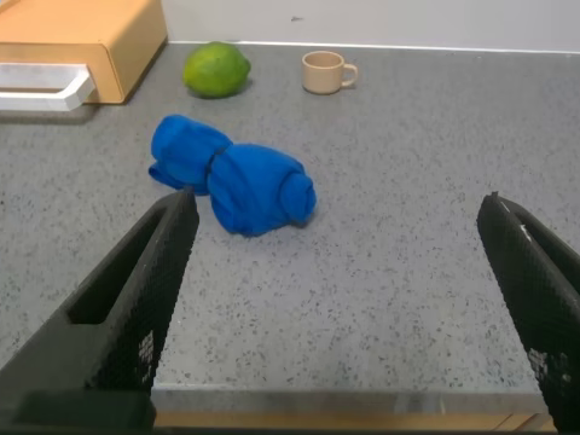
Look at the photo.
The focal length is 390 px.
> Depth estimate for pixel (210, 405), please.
Pixel (210, 405) sits about 251 mm away.
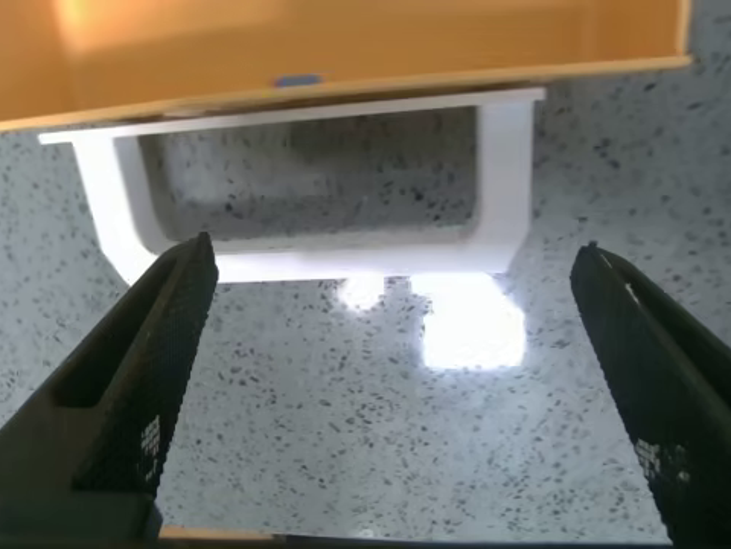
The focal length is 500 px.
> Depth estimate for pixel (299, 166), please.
Pixel (299, 166) sits about 192 mm away.
